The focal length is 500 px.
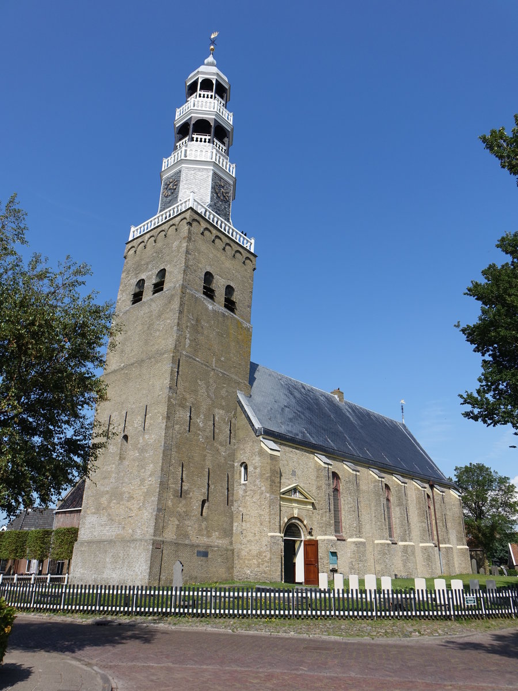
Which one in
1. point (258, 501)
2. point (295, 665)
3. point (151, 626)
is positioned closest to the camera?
point (295, 665)

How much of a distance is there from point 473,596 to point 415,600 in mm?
2680

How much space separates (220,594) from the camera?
1672 centimetres

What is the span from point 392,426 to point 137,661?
124 ft

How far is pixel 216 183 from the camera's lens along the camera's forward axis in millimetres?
33250

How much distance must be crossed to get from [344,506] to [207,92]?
29.7 m

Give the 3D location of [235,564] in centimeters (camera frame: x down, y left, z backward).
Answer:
(1122, 119, -2541)

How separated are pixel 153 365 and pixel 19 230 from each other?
13962 mm

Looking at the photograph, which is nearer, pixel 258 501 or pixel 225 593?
pixel 225 593

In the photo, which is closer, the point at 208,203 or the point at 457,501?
the point at 208,203

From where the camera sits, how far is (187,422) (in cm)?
2575

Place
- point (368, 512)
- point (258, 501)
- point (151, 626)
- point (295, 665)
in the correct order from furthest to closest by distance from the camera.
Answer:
point (368, 512)
point (258, 501)
point (151, 626)
point (295, 665)

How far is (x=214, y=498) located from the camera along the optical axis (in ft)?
85.1

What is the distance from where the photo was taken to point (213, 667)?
989cm

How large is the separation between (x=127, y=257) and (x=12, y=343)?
21343mm

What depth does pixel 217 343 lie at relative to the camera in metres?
29.3

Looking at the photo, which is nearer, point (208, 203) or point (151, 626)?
point (151, 626)

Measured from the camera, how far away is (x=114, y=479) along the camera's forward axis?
84.3 ft

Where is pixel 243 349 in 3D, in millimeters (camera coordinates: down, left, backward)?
(271, 958, -31141)

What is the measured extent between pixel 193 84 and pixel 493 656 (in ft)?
124

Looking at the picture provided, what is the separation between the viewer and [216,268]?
30.8m

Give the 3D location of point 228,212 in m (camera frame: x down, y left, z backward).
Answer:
(-9.04, 2.06, -33.78)

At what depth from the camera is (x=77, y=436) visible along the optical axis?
1432cm
